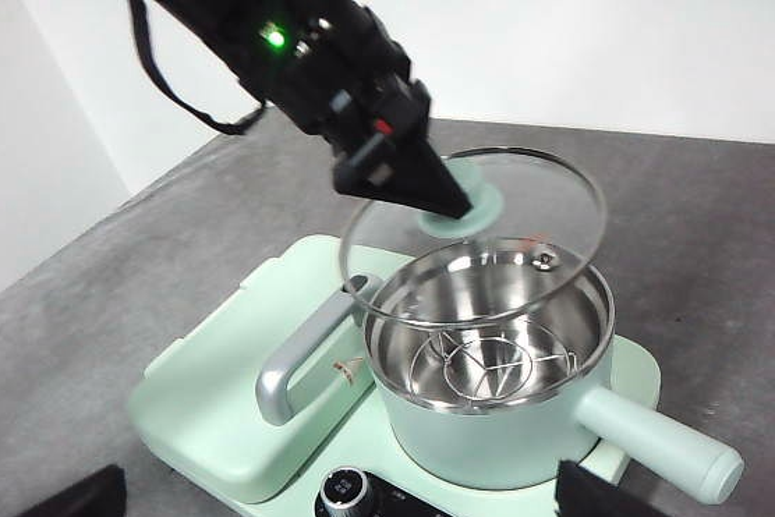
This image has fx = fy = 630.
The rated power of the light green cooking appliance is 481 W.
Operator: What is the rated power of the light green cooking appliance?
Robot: 481 W
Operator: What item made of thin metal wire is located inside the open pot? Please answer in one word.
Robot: Rack
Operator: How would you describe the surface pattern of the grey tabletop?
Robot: Mottled, in shades of grey
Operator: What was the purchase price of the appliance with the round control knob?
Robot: The photo cannot show its price.
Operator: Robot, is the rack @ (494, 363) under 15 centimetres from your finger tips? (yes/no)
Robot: no
